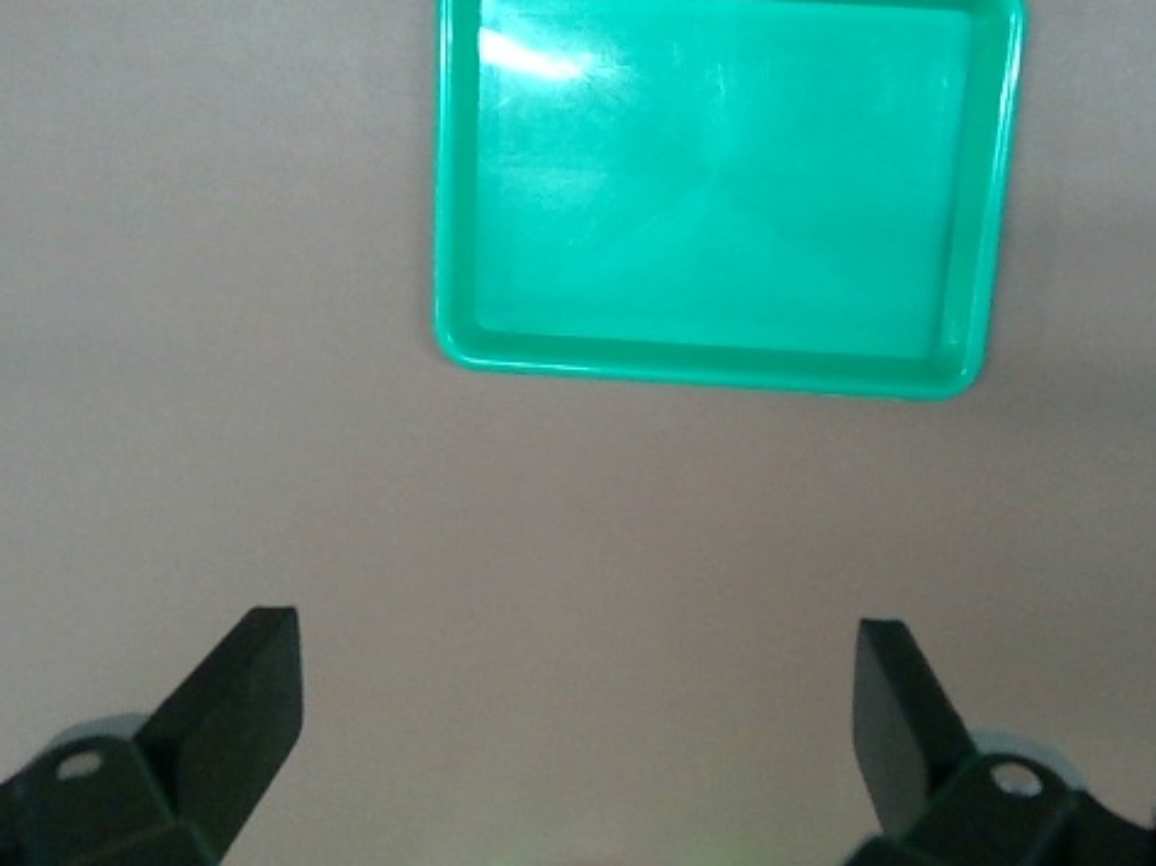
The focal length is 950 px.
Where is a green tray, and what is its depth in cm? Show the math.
Position in the image: (719, 183)
Edges: (435, 157), (1007, 187)
Apparent size = √((1007 - 435)² + (187 - 157)²) = 573 px
True size ≈ 34.0 cm
Distance from the camera = focal length × true size / apparent size = 950 × 34.0 / 573 = 56.4 cm
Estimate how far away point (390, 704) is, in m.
0.668
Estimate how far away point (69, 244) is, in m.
0.608
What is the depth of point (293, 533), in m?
0.644
